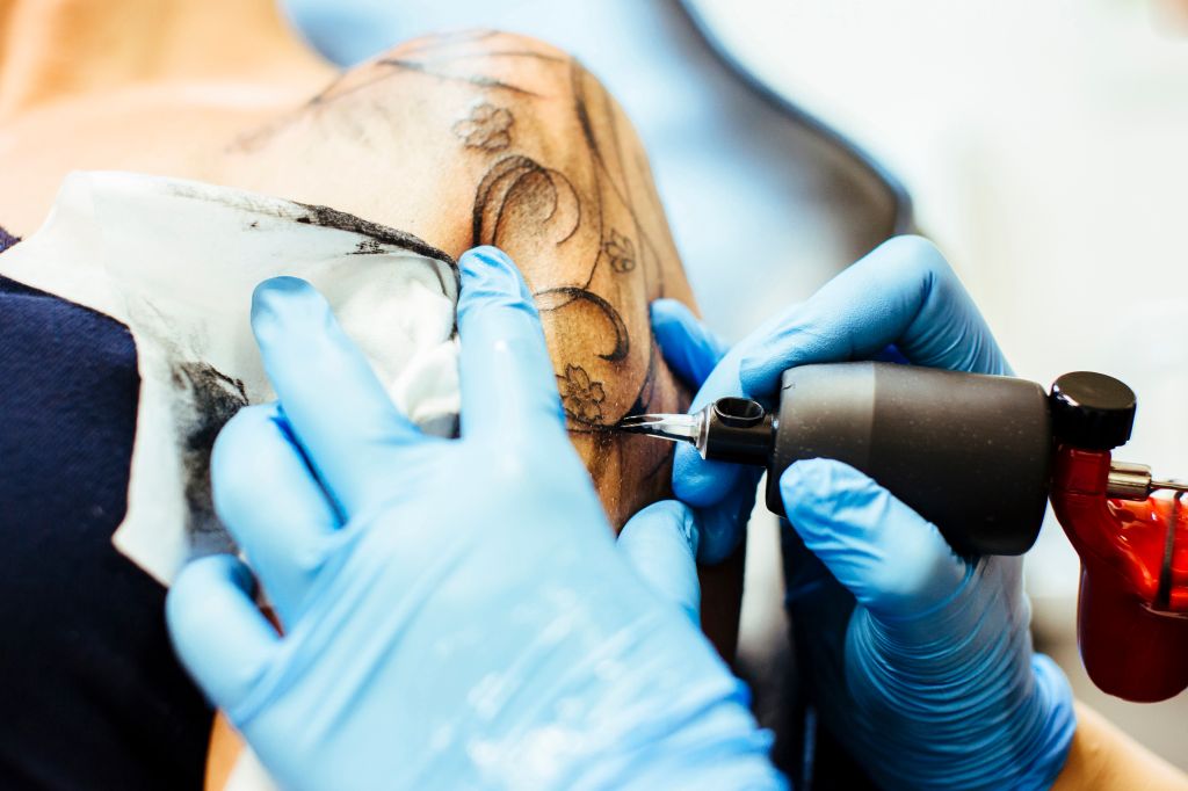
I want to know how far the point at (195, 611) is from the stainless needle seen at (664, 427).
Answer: 94 mm
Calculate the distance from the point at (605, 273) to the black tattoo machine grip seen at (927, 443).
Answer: 83 mm
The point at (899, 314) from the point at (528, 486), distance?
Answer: 96 mm
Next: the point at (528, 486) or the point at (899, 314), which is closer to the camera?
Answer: the point at (528, 486)
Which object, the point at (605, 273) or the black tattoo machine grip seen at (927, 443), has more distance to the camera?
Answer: the point at (605, 273)
